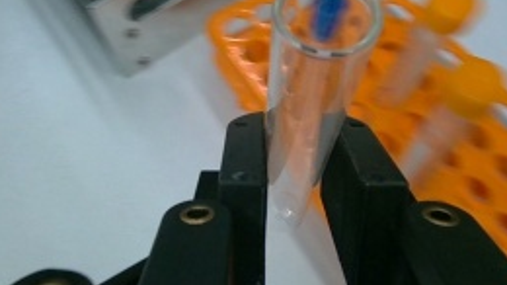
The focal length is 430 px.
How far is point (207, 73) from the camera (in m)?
0.311
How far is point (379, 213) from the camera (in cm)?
7.3
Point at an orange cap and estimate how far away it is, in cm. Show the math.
Pixel: (476, 81)
Opposite edges: (452, 108), (494, 67)
Span in the image = √((494 - 452)² + (108 - 67)²) = 59 px
Real span ≈ 2.0 cm
Distance = focal length × real span / span in the image = 430 × 2.0 / 59 = 14.6 cm
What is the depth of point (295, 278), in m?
0.238
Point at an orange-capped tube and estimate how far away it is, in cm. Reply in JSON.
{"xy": [451, 2], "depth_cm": 16.3}
